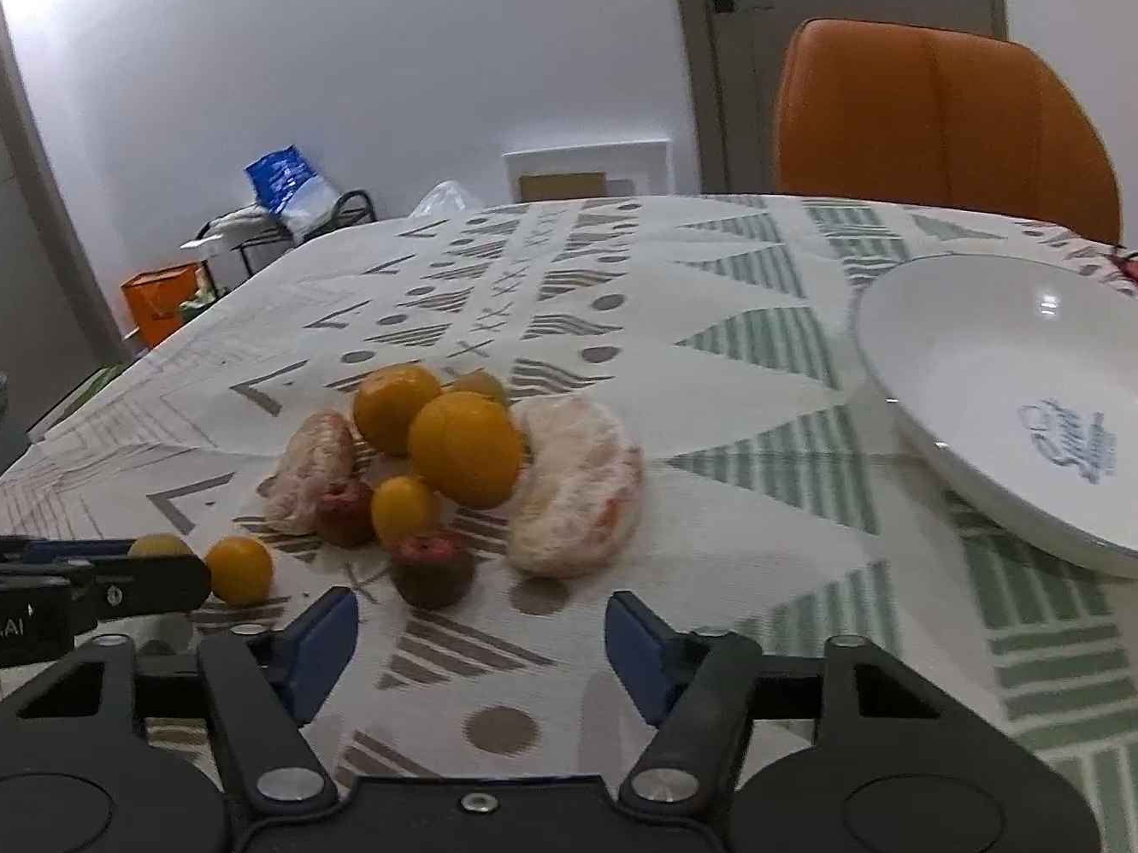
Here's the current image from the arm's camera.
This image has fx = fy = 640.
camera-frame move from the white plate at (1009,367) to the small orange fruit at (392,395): 27.4cm to the left, 1.5cm down and 4.1cm forward
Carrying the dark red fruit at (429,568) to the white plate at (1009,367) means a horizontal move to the right in the frame.
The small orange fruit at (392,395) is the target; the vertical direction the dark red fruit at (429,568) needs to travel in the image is up.
